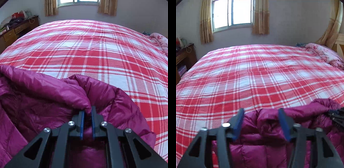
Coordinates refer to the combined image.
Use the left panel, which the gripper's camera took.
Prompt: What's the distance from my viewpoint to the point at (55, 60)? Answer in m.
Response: 0.204 m.

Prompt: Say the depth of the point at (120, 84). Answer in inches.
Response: 6.2 in.

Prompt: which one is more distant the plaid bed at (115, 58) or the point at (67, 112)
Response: The plaid bed at (115, 58).

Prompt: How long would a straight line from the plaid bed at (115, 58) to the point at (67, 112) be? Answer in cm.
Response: 19.8 cm.

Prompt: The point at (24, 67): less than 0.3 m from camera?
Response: Yep.

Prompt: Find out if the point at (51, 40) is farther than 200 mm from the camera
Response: Yep.

